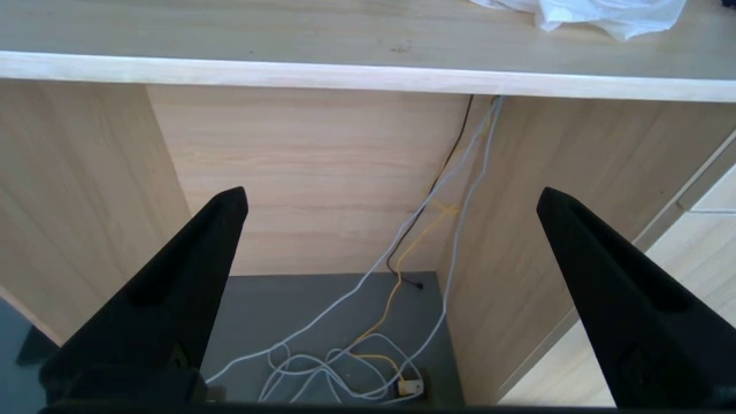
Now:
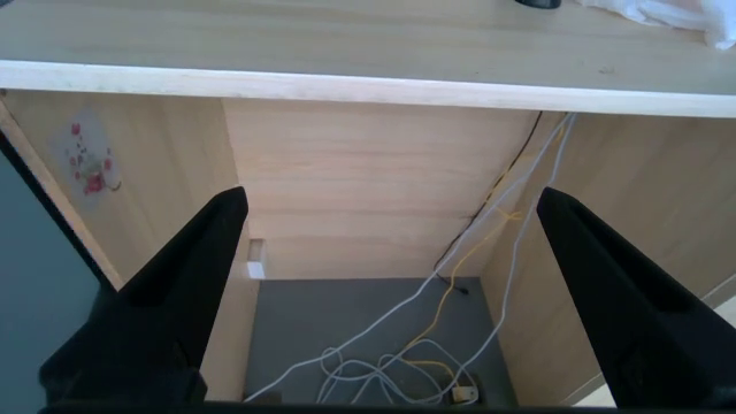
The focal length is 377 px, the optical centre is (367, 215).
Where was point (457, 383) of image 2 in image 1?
[401, 376]
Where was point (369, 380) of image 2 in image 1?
[315, 374]
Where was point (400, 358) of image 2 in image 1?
[348, 352]
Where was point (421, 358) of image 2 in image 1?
[369, 352]
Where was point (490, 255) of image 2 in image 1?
[442, 250]
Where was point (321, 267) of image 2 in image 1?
[274, 262]
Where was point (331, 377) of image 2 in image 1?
[277, 372]
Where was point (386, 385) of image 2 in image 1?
[332, 379]
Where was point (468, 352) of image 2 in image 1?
[417, 346]
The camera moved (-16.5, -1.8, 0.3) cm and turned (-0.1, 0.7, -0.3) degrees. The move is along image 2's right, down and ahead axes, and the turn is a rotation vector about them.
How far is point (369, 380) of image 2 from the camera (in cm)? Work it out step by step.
In image 1: (315, 374)
Lens distortion: small
With the camera's turn undone = (315, 374) rotated by (0.1, -0.7, 0.3) degrees = (310, 373)
Parallax in x = 310 - 369 = -59 px
Pixels from centre = 310 - 367 = -57 px
Depth = (focal length * move right - pixels from centre * move ahead) / parallax = (377 * (-16.5) - (-57) * 0.3) / (-59) = (-6220.5 - (-17.1)) / (-59) = -6203.4 / (-59) = 105.1 cm
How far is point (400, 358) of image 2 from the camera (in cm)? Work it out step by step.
In image 1: (348, 352)
Lens distortion: small
With the camera's turn undone = (348, 352) rotated by (0.1, -0.7, 0.3) degrees = (343, 351)
Parallax in x = 343 - 400 = -57 px
Pixels from centre = 343 - 367 = -24 px
Depth = (focal length * move right - pixels from centre * move ahead) / parallax = (377 * (-16.5) - (-24) * 0.3) / (-57) = (-6220.5 - (-7.2)) / (-57) = -6213.3 / (-57) = 109.0 cm
